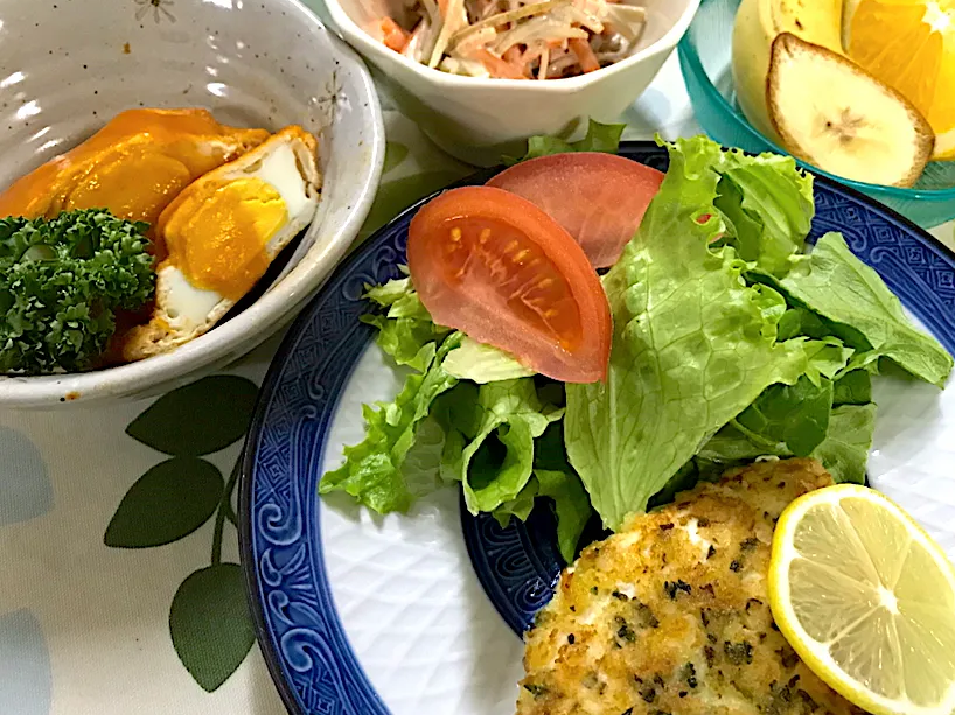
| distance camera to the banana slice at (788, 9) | 15.1 in |
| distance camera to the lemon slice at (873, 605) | 11.3 in |
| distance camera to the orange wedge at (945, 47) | 15.0 in |
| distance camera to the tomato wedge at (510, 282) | 12.8 in |
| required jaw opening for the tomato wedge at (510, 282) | 1.3 in |
